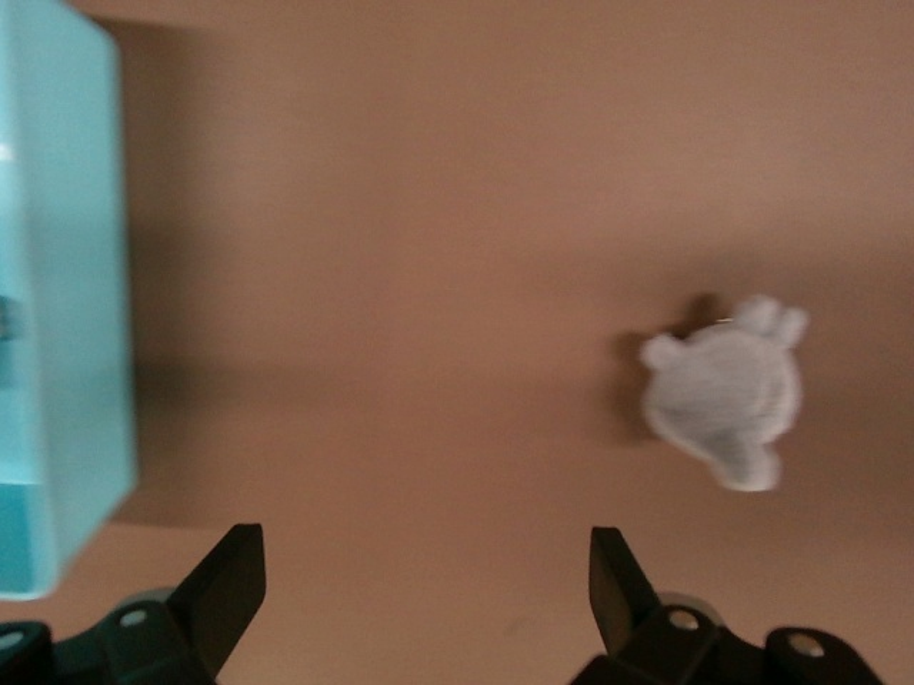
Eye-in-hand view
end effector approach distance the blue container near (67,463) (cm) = 14.2
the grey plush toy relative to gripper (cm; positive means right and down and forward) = (16.8, -1.8, 17.3)
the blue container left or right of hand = left
